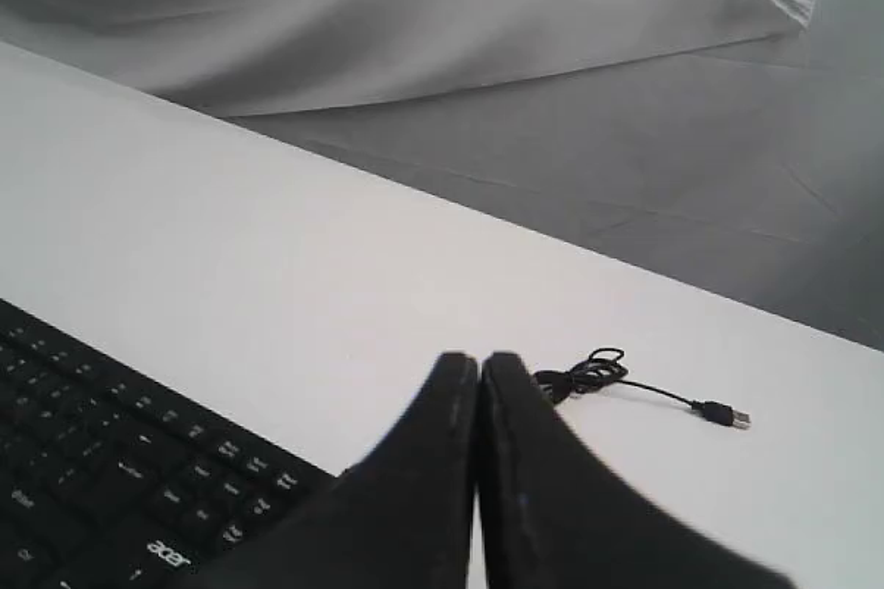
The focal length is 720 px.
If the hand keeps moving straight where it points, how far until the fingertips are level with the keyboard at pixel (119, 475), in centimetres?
19.9cm
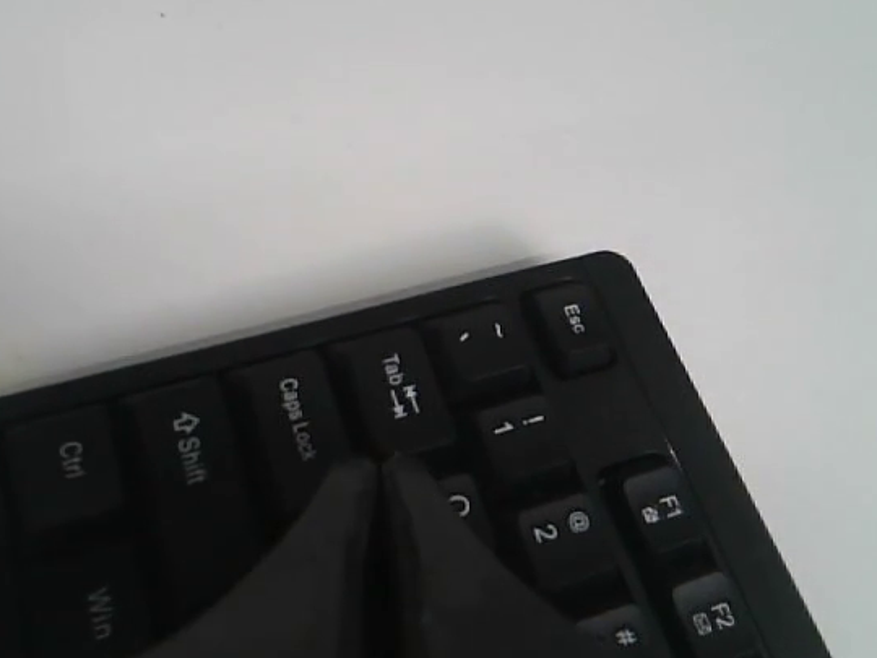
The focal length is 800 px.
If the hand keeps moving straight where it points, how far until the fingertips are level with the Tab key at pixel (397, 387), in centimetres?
3.1cm
